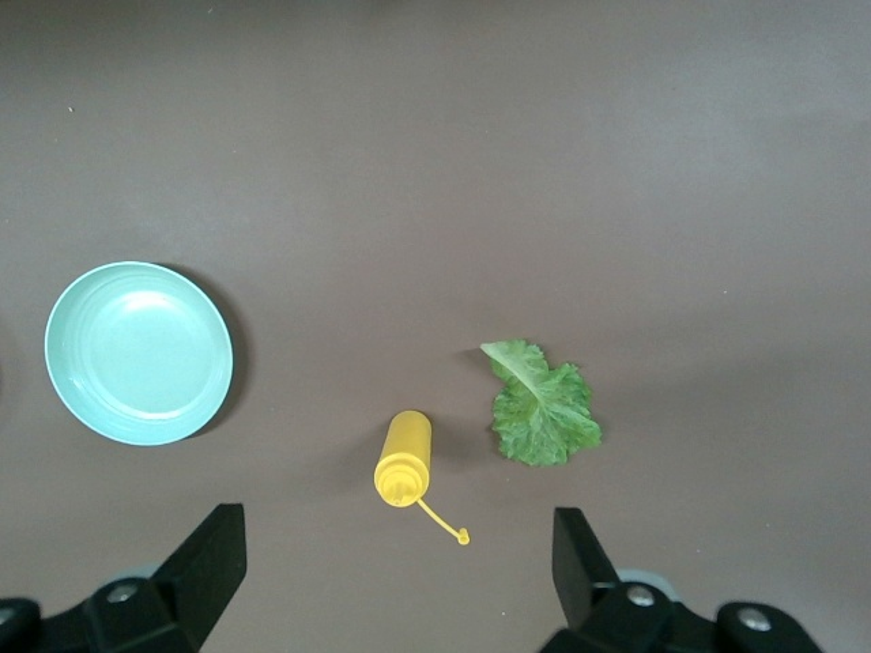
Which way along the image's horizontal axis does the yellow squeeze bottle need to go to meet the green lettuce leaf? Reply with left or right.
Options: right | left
right
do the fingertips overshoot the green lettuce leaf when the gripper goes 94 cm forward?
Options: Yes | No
Yes
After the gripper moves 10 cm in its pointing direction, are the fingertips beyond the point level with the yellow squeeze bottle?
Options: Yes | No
No
